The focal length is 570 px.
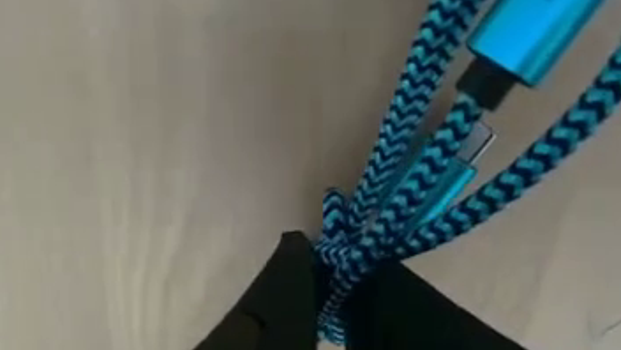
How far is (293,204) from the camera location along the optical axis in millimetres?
124

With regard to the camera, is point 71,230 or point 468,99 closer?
point 468,99

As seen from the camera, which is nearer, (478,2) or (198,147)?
(478,2)

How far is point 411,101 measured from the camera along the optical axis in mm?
91

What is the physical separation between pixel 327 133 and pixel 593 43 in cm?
5.1

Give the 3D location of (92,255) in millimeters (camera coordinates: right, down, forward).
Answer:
(-52, 19, 133)

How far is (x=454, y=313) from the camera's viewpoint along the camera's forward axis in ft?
0.248

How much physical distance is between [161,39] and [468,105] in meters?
0.058

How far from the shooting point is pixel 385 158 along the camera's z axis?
0.311 feet

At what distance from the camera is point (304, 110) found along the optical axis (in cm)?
11.3

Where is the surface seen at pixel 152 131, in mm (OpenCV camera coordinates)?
(-33, -9, 116)

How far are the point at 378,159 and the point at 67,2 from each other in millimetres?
64

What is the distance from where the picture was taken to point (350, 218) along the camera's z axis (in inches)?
4.01

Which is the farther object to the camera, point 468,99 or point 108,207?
point 108,207

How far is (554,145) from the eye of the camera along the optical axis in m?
0.082

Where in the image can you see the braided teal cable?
(505, 78)

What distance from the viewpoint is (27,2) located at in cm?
10.3
